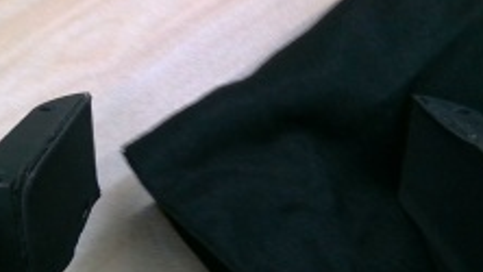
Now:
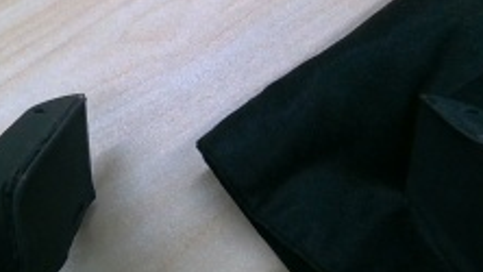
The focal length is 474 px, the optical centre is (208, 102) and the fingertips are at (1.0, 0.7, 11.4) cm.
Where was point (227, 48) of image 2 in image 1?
[156, 66]
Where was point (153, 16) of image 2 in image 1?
[87, 38]
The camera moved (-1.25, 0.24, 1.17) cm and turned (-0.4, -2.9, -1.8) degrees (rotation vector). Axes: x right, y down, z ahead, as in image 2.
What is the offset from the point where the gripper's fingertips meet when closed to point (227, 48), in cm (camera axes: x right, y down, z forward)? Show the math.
Match in image 1: (156, 66)
Lens distortion: small
Without the rotation = (156, 66) rotated by (0.4, 2.9, 1.8) degrees = (181, 62)
Shift in x = 181 - 227 = -46 px
Pixels from centre = 181 - 208 = -27 px
Depth = (focal length * move right - pixels from centre * move ahead) / shift = (474 * (-1.25) - (-27) * 1.17) / (-46) = (-592.5 - (-31.59)) / (-46) = -560.91 / (-46) = 12.2 cm
Right of the camera = (x - centre x) * depth / focal length = (227 - 208) * 12.2 / 474 = 0.5 cm
Down from the camera = (y - centre y) * depth / focal length = (48 - 102) * 12.2 / 474 = -1.4 cm
Offset = (right, down, depth) - fingertips = (0.5, -1.4, 12.2) - (1.0, 0.7, 11.4) = (-0.5, -2.1, 0.8) cm
Between the fingers? maybe
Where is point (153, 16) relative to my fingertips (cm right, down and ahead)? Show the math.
Match in image 1: (87, 38)
Lens distortion: small
Without the rotation = (87, 38) rotated by (0.4, 2.9, 1.8) degrees = (114, 32)
Shift in x = 114 - 153 = -39 px
Pixels from centre = 114 - 208 = -94 px
Depth = (focal length * move right - pixels from centre * move ahead) / shift = (474 * (-1.25) - (-94) * 1.17) / (-39) = (-592.5 - (-109.98)) / (-39) = -482.52 / (-39) = 12.4 cm
Right of the camera = (x - centre x) * depth / focal length = (153 - 208) * 12.4 / 474 = -1.4 cm
Down from the camera = (y - centre y) * depth / focal length = (16 - 102) * 12.4 / 474 = -2.2 cm
Offset = (right, down, depth) - fingertips = (-1.4, -2.2, 12.4) - (1.0, 0.7, 11.4) = (-2.4, -2.9, 1.0) cm
Between the fingers? no
